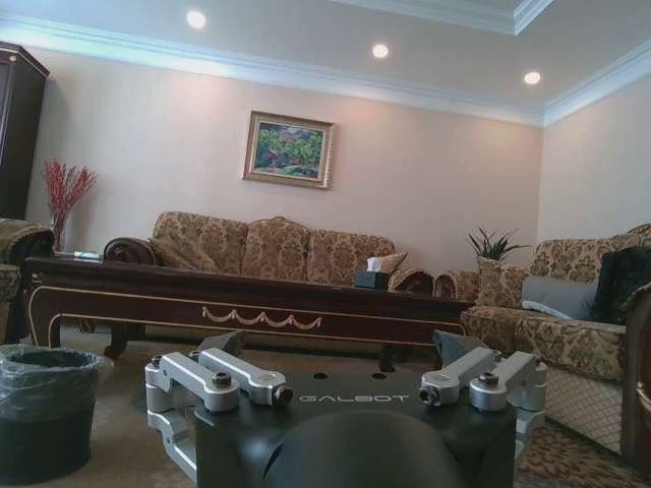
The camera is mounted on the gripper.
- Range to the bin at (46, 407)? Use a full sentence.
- As far as I can tell, the bin at (46, 407) is 3.0ft from the camera.
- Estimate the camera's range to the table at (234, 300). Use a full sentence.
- The distance from the camera to the table at (234, 300) comes out to 4.9ft.
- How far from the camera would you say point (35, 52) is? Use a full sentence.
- Point (35, 52) lies at roughly 11.3ft from the camera.
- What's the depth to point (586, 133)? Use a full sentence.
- Seen from the camera, point (586, 133) lies at a depth of 11.5ft.
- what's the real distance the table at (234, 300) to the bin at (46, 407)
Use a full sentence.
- The table at (234, 300) and the bin at (46, 407) sit about 2.2ft from each other.
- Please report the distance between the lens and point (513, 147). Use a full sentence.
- The camera sees point (513, 147) at a depth of 13.2ft.
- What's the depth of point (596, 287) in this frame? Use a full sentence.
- Point (596, 287) lies at roughly 6.1ft from the camera.
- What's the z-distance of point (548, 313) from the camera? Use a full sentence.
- The z-distance from the camera to point (548, 313) is 6.7ft.
